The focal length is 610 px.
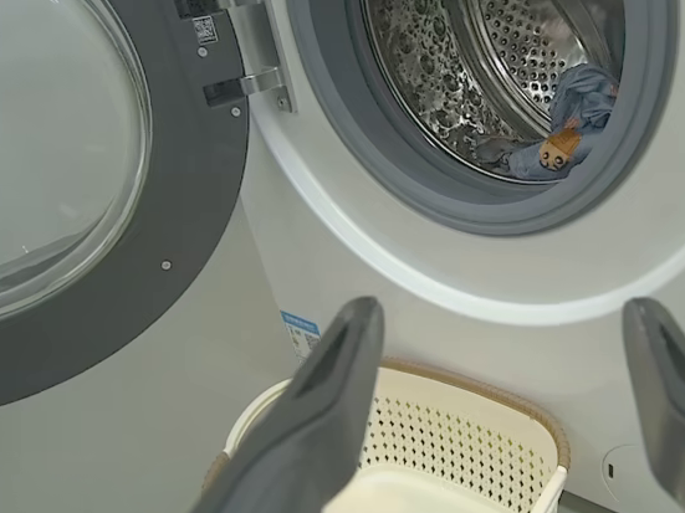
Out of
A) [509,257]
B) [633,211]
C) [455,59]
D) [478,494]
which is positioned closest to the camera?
[633,211]

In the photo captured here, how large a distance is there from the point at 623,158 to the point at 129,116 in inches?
14.64

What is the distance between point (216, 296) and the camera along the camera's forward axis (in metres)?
1.122

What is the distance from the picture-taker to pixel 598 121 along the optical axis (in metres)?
0.528

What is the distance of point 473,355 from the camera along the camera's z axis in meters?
0.565

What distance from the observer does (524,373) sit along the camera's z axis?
53.2 centimetres

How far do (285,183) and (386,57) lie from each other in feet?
0.519

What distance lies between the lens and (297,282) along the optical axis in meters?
0.712

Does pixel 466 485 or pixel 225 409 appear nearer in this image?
pixel 466 485

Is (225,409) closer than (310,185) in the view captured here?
No

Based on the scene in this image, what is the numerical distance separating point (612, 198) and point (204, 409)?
2.084 ft

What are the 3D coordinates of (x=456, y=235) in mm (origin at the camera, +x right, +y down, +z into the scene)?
(100, -20, 537)

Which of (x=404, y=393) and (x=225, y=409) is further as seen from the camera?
(x=225, y=409)

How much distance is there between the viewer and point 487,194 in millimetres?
521

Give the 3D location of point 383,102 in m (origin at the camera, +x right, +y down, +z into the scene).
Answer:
(0.041, -0.148, 0.602)

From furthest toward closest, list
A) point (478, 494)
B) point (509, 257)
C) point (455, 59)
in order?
point (455, 59) > point (478, 494) > point (509, 257)

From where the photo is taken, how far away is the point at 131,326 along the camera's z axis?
573mm

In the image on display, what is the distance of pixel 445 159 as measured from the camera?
0.594m

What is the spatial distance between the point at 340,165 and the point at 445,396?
248 millimetres

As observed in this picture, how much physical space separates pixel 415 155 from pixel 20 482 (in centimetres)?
63.7

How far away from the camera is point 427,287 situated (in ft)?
1.903

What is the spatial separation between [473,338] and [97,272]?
0.317 metres

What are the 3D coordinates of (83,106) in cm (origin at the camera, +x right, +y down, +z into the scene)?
(-18.3, -10.8, 50.2)
